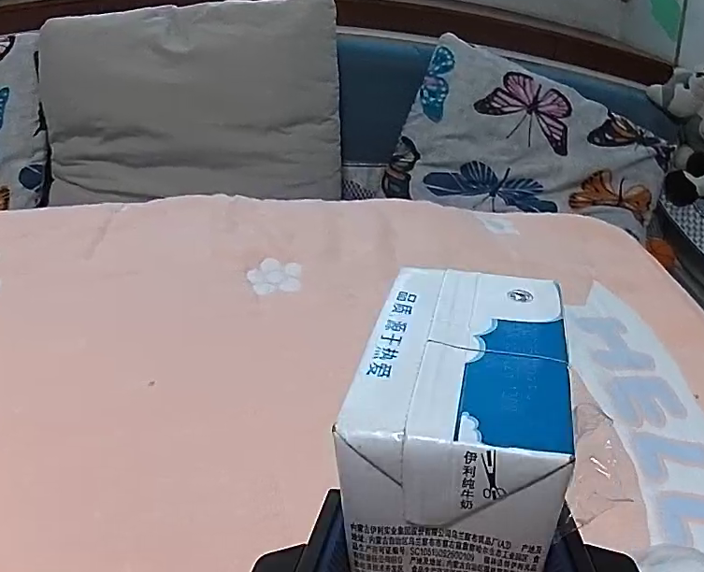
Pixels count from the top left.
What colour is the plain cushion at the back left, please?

Greyish beige

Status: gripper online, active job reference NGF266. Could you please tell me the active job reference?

The active job reference is NGF266.

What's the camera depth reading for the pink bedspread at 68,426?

267 mm

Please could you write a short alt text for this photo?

Carton held above a bed

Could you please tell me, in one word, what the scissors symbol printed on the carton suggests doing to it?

Cutting

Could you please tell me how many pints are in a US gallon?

Eight pints

